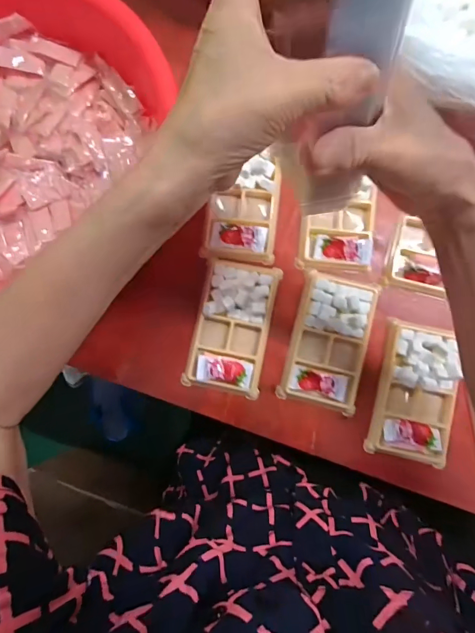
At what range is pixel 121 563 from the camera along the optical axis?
24.9 cm

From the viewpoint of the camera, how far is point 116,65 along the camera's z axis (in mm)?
382

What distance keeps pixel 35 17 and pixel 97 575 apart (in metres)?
0.464

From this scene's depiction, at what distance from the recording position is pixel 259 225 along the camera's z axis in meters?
0.419

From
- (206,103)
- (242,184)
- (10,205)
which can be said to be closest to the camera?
(206,103)

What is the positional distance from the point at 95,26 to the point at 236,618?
0.464 m

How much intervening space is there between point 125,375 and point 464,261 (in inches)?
13.02

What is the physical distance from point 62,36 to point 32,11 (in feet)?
0.094

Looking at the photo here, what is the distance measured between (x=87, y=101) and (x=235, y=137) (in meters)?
0.288

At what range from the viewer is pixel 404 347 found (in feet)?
1.304

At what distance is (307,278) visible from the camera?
41.8 cm

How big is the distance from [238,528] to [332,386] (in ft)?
0.530

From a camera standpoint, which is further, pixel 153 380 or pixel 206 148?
pixel 153 380

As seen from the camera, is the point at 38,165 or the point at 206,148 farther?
the point at 38,165

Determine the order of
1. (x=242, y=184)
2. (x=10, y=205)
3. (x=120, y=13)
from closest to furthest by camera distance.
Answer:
(x=120, y=13)
(x=10, y=205)
(x=242, y=184)

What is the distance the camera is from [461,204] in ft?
0.741

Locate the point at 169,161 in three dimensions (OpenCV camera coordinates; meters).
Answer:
(-0.032, -0.072, 0.181)

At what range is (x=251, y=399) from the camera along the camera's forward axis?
40.8cm

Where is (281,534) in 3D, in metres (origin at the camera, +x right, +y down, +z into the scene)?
(0.034, 0.170, 0.304)

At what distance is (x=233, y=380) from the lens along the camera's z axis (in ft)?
1.322

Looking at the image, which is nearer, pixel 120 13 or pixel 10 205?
pixel 120 13

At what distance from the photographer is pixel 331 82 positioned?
0.574 ft

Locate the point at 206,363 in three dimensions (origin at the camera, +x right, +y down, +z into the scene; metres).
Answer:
(-0.033, 0.048, 0.403)
